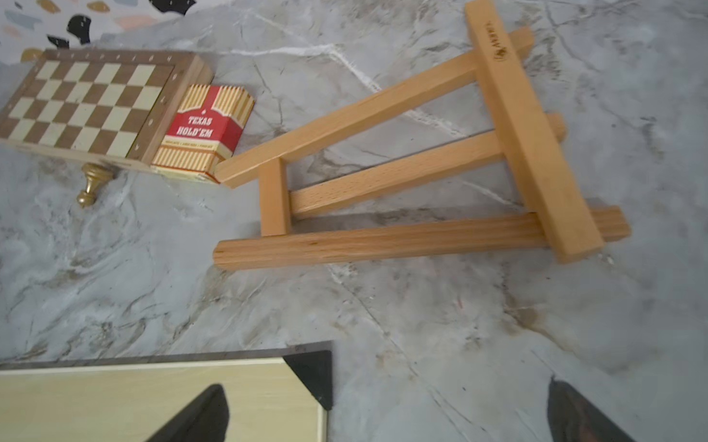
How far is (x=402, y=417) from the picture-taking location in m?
0.202

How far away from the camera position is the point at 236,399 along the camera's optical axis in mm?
233

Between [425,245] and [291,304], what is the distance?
11.2 cm

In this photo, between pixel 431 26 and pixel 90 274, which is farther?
pixel 90 274

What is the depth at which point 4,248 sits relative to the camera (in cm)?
37.5

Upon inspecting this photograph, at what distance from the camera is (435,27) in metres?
0.304

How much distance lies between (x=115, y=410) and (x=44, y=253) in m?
0.184

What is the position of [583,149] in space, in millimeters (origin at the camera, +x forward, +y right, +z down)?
(221, 170, -49)

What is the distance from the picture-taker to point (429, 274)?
0.747 ft

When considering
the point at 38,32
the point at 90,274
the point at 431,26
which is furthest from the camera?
the point at 38,32

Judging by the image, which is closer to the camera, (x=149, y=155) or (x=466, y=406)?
(x=466, y=406)

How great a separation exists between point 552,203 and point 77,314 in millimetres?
389

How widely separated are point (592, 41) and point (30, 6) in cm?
66.9

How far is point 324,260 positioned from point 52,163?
37.2cm

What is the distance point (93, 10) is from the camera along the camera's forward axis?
0.471 meters

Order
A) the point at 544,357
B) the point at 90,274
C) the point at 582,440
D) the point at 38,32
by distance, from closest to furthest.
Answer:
the point at 582,440
the point at 544,357
the point at 90,274
the point at 38,32

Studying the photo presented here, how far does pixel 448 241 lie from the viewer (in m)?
0.207

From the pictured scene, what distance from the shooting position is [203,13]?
42.5 centimetres

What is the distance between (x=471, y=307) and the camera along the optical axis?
0.691ft

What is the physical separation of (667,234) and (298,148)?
0.264 metres

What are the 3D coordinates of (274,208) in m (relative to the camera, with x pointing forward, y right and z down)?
(0.251, -0.058, -0.009)

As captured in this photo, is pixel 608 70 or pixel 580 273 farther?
pixel 608 70

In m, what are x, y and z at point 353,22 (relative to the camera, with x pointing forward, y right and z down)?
(0.340, 0.001, -0.195)
